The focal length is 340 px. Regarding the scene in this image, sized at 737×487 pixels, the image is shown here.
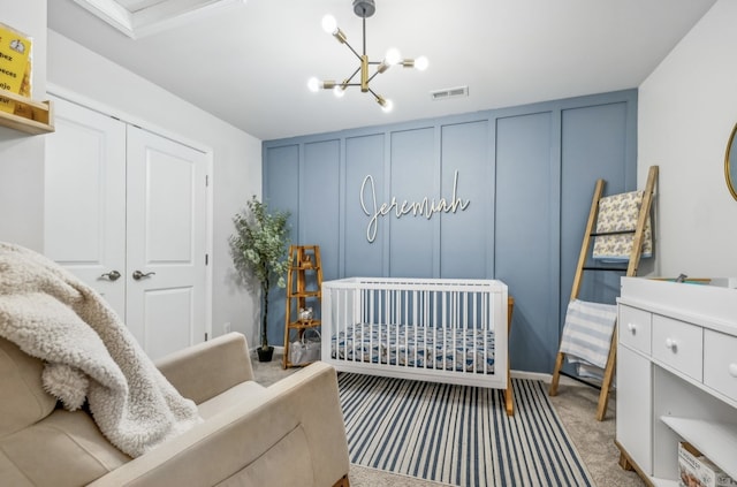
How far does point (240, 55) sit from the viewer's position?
7.17 ft

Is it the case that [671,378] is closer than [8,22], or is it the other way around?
[8,22]

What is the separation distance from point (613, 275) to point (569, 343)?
2.28 feet

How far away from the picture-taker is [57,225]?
1993mm

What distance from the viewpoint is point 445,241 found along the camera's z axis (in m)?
3.13

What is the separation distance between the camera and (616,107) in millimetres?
2639

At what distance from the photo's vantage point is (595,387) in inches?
99.9

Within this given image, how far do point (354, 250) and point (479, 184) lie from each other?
1.36 metres

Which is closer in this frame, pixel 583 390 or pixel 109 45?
pixel 109 45

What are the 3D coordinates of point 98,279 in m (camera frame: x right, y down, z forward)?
(-1.77, 0.23, 2.22)

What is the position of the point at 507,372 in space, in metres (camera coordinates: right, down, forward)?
(0.90, 0.84, 2.21)

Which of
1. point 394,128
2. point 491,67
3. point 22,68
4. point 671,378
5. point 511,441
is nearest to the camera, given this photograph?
point 22,68

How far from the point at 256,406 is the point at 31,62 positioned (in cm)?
125

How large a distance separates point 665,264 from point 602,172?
842mm

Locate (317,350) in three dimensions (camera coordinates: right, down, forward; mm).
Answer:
(-487, 1018, 3217)

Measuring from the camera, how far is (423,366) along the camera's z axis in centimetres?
239

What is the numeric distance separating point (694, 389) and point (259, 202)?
365cm

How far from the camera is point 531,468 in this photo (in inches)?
65.1

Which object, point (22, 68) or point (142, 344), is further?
point (142, 344)

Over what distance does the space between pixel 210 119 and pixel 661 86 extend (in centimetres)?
351

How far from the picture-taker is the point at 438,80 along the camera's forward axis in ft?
8.12

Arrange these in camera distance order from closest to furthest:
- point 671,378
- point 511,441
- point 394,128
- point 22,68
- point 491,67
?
point 22,68 → point 671,378 → point 511,441 → point 491,67 → point 394,128

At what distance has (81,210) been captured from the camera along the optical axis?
212 cm
